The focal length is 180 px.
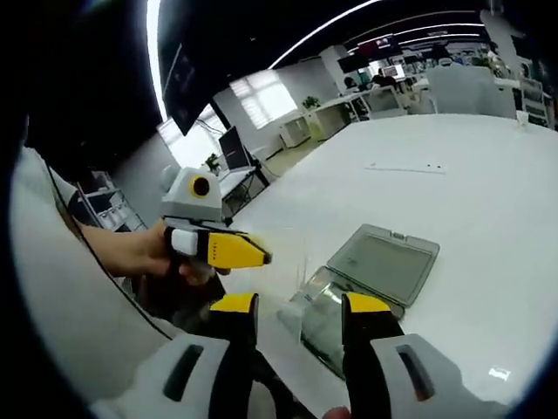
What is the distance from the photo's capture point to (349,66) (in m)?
2.74

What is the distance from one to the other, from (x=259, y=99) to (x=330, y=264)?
511.3 centimetres

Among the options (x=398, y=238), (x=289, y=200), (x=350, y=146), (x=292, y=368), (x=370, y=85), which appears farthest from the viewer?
(x=370, y=85)

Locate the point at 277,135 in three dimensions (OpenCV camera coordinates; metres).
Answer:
(-0.444, -2.117, 4.739)

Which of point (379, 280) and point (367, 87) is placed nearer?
point (379, 280)

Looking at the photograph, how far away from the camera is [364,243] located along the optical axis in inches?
12.66

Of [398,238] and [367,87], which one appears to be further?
[367,87]

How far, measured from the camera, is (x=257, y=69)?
3873 mm

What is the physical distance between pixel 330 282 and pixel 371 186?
307 millimetres

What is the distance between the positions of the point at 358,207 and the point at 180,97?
1027 mm

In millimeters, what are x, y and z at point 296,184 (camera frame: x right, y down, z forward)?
(13, -117, 758)

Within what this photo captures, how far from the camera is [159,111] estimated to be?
105.13 inches

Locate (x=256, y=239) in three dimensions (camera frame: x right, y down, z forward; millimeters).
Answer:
(-29, 21, 143)

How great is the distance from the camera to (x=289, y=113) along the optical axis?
15.404ft

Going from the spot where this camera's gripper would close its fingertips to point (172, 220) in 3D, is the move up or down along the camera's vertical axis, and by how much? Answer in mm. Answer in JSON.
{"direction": "up", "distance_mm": 47}

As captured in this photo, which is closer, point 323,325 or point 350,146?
point 323,325

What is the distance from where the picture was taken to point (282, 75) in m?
4.22

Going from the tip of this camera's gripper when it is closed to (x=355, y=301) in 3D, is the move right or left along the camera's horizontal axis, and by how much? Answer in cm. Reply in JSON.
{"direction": "right", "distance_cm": 2.3}

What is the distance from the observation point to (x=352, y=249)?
32.4cm

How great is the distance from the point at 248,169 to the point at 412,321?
3.041 feet

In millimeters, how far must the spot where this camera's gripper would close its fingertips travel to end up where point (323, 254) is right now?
265

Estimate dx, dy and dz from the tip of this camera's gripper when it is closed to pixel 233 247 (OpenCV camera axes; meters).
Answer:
(-0.056, -0.030, 0.001)

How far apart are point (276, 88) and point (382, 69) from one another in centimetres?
327.7

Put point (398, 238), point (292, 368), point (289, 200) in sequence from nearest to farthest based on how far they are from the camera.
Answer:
point (292, 368) → point (398, 238) → point (289, 200)

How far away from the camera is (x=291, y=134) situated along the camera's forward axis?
447.8cm

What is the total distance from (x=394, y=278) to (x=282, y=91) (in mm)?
5503

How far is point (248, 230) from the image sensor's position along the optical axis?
0.65 m
